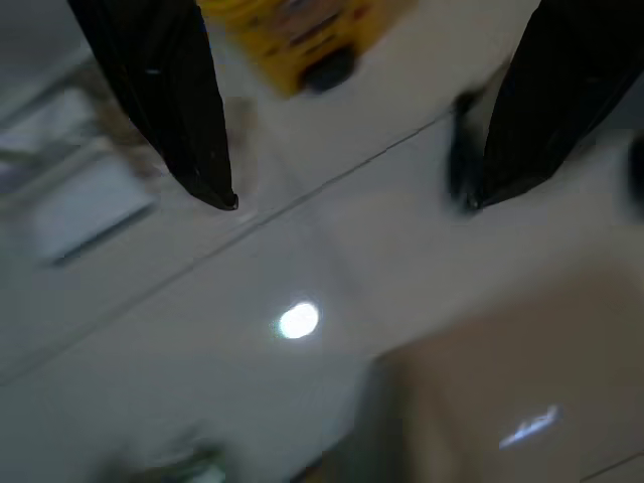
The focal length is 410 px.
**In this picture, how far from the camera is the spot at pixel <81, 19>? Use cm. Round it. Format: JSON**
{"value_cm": 6}

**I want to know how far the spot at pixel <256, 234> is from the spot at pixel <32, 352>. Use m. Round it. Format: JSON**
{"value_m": 0.57}

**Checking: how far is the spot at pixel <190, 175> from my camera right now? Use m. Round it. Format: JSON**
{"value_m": 0.09}

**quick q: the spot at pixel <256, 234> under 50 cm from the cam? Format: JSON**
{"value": false}

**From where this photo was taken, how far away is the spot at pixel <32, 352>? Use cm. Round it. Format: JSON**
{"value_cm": 85}

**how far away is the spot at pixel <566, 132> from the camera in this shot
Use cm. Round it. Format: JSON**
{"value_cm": 8}

